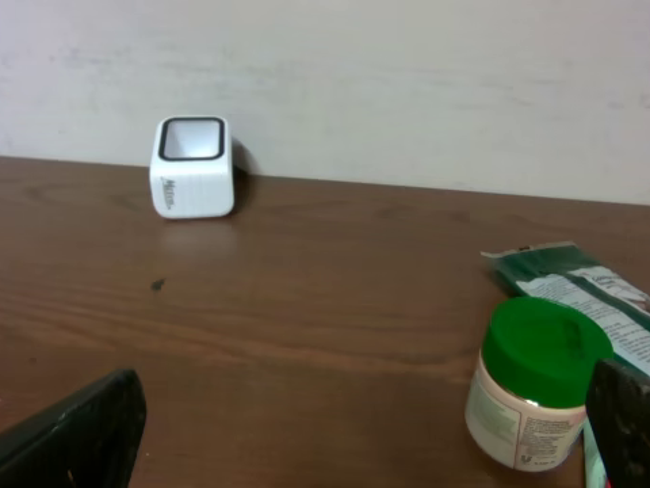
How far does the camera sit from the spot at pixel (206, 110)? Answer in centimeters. 60 cm
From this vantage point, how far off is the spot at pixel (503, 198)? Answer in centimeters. 58 cm
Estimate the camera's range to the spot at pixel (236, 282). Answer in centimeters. 41 cm
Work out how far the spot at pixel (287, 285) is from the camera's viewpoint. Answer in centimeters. 41 cm
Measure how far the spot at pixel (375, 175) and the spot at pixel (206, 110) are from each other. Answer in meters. 0.25 m
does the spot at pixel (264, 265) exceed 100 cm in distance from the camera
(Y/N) N
